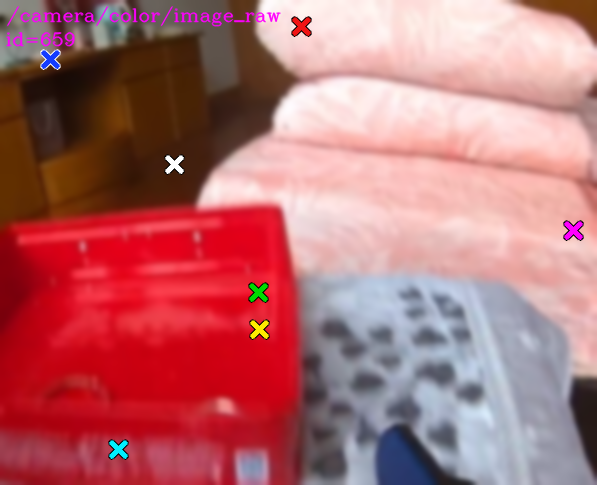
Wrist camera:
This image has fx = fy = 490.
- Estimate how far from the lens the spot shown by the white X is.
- Close to 2.428 m.
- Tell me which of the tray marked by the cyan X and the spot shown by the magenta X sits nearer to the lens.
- That would be the tray marked by the cyan X.
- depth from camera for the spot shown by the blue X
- Around 1.718 m.
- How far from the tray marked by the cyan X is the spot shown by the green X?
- Around 0.215 m.
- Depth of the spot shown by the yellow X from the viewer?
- 0.355 m or so.
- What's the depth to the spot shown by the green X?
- The depth is 0.400 m.
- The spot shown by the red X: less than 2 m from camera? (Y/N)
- Y
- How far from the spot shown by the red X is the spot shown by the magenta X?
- Estimated: 0.581 m.
